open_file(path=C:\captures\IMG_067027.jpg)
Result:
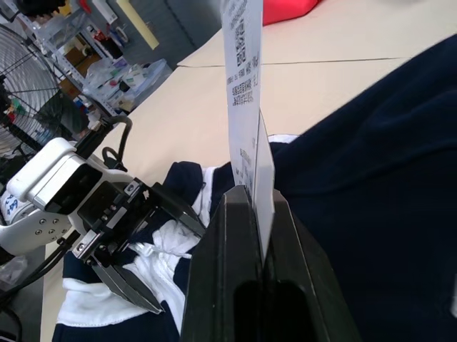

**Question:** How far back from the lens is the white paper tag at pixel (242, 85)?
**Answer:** 94mm

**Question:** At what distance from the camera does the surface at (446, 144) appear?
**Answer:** 135mm

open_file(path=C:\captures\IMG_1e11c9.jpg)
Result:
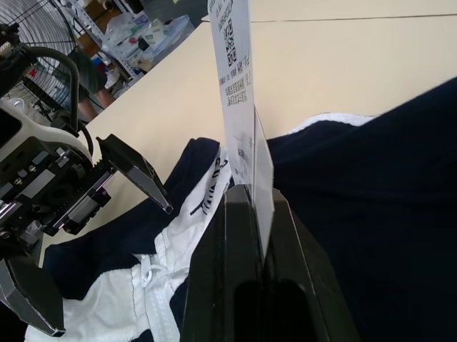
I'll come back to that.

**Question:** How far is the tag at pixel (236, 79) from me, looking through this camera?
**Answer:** 98mm

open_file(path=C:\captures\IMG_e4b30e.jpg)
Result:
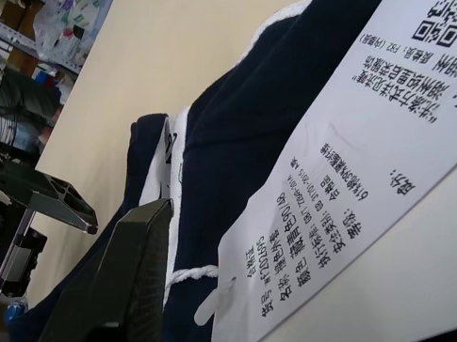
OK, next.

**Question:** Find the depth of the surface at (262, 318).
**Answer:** 89mm

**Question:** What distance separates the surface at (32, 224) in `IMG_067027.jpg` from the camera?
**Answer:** 261mm

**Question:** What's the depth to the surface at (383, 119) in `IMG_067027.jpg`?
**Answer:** 170mm

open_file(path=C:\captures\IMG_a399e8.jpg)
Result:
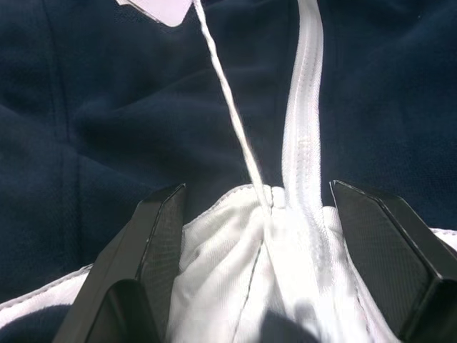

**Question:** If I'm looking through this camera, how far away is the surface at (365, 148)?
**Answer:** 110mm

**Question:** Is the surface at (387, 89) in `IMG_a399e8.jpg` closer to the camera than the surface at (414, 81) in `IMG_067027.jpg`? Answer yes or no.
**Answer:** Yes

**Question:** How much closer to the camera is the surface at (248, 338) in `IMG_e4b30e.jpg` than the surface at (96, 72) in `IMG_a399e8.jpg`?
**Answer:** 32mm

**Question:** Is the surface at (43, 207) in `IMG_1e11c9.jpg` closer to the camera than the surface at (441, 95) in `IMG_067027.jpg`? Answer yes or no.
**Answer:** No

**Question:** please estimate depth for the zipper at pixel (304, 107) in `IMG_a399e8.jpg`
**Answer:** 117mm

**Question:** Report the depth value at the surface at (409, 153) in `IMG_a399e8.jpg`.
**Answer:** 107mm

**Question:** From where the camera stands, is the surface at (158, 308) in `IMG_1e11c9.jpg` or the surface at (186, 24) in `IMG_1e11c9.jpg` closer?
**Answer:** The surface at (158, 308) in `IMG_1e11c9.jpg`

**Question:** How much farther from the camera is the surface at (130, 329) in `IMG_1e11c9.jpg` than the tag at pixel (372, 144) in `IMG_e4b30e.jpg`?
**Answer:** 82mm

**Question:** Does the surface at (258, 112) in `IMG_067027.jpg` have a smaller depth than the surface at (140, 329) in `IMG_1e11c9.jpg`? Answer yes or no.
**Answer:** Yes

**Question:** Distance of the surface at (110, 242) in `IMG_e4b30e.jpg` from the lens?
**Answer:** 72mm

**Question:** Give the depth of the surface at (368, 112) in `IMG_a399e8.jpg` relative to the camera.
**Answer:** 117mm

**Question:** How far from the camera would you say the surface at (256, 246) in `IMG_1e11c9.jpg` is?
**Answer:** 66mm

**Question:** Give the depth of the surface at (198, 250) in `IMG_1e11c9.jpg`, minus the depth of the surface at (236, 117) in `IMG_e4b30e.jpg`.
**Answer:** -73mm

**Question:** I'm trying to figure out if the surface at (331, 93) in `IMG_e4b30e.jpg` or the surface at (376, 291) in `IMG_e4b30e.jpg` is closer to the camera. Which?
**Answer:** The surface at (376, 291) in `IMG_e4b30e.jpg`

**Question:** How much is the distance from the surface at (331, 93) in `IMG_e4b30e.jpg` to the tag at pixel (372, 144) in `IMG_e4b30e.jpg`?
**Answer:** 34mm

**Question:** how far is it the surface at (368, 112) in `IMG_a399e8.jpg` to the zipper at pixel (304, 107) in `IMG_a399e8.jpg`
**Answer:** 27mm

